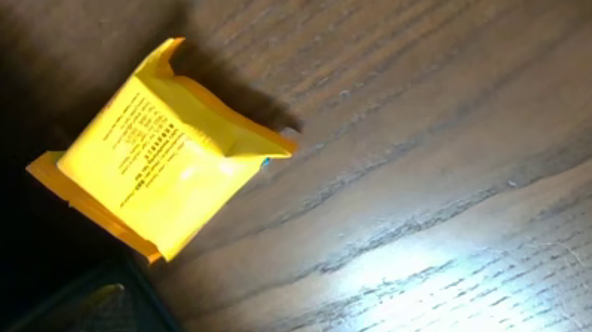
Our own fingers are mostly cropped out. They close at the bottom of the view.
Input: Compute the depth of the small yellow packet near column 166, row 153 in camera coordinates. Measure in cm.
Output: 15.7
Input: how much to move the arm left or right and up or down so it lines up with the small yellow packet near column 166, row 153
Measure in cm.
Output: left by 6.3 / up by 0.3
